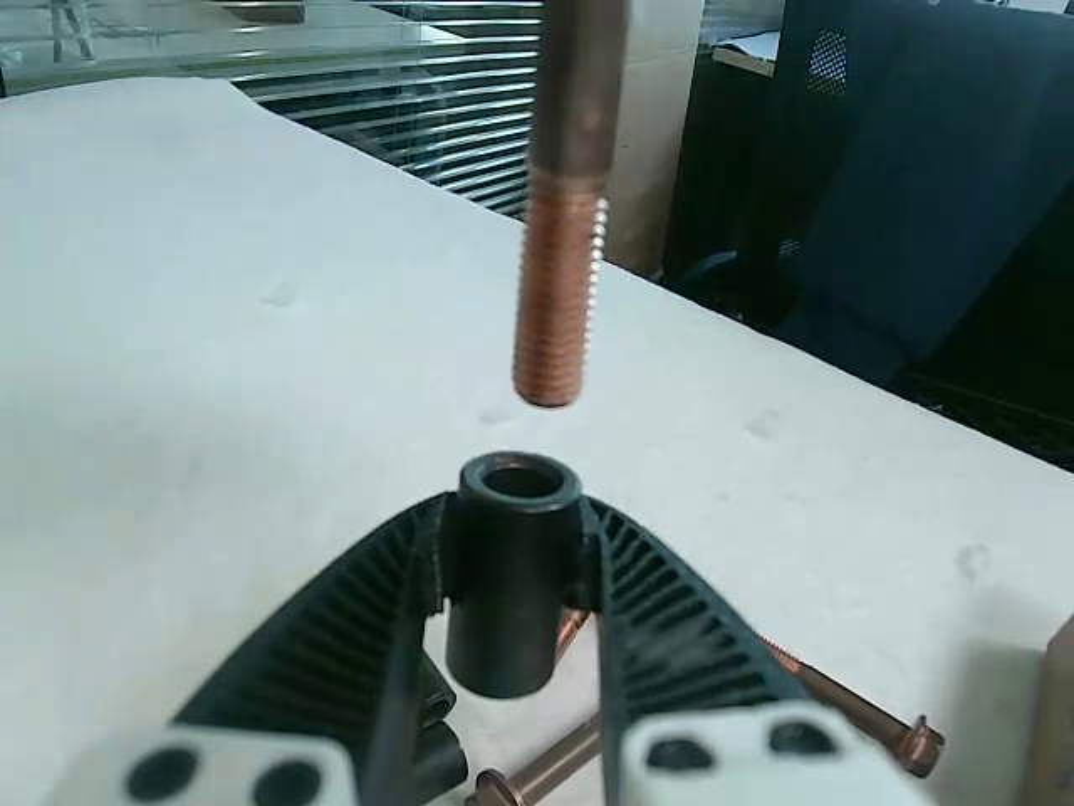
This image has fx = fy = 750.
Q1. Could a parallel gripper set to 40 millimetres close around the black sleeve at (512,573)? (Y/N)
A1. Y

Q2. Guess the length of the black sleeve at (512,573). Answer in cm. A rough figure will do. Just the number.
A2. 4

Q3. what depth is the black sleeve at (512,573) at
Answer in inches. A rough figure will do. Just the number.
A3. 5

